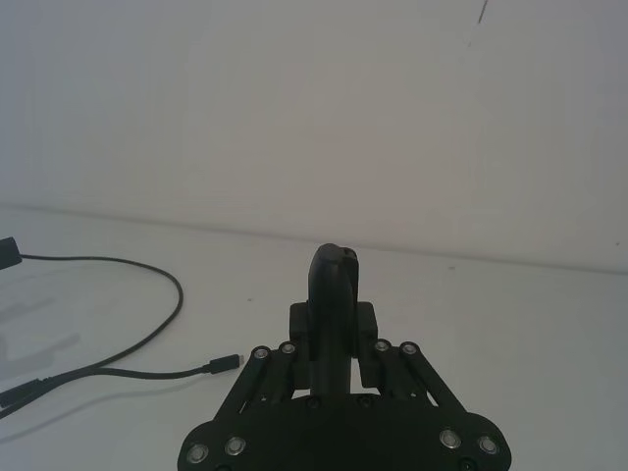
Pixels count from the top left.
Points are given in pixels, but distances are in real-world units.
What distance is there between point (x=152, y=231) and point (x=16, y=442)? Tell me briefly. Around 12.5 inches, point to point.
quick q: point (x=612, y=378) under 20 inches from the cam? yes
Please report the distance between the lens and point (x=295, y=111). Answer in a sentence. The camera is 18.9 inches from point (x=295, y=111).
Could you figure out which of point (x=356, y=331) and point (x=317, y=97) is farther away? Answer in a sentence. That's point (x=317, y=97).
Need to know if point (x=152, y=231) is further from the camera than point (x=16, y=442). yes
Please report the distance between the lens and point (x=254, y=130). Answer in a sentence. It's about 19.7 inches away.
dist point (x=317, y=97) to point (x=295, y=111)? Answer in a sentence. It comes to 1.2 inches.
